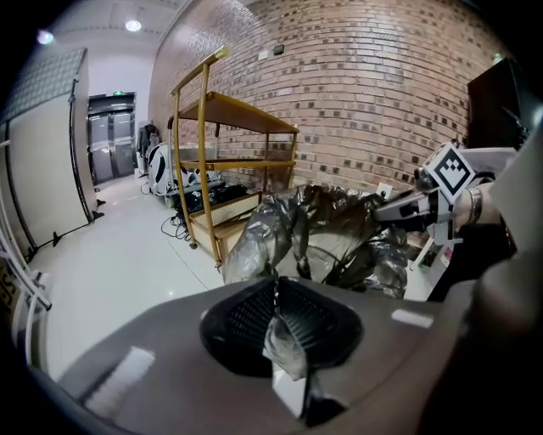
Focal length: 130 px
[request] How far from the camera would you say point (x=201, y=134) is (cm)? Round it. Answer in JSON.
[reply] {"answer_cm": 30}
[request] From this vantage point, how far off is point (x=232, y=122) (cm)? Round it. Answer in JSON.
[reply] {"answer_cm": 56}
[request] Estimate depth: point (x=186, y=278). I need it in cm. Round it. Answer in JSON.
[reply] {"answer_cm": 47}
